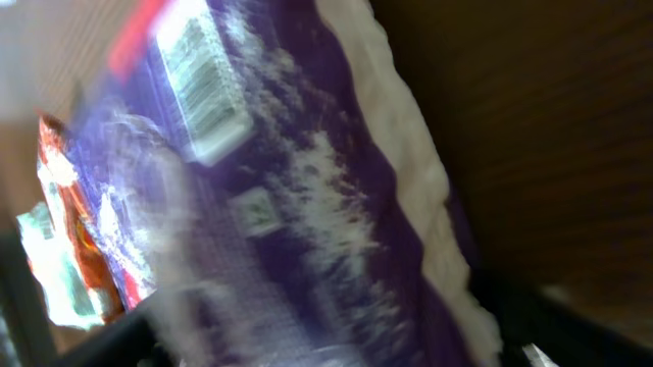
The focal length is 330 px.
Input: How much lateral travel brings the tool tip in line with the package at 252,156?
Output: 0.6 in to the left
